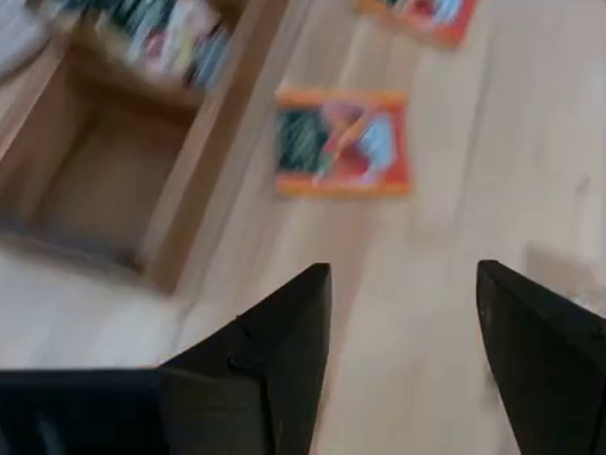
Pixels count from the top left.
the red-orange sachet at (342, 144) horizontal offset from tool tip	2.4 cm to the left
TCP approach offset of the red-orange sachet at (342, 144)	15.6 cm
